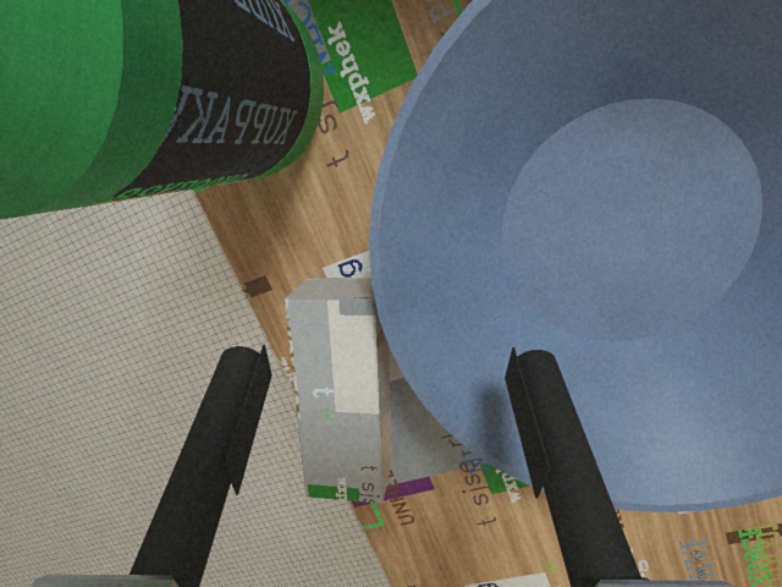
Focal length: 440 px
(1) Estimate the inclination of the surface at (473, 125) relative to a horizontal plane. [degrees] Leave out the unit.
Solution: 47
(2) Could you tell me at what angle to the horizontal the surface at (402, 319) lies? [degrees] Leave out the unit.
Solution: 50
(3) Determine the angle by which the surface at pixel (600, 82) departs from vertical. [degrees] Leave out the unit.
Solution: 45
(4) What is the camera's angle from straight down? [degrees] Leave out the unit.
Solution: 20
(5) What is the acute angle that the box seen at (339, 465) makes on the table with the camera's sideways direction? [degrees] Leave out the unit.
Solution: 88
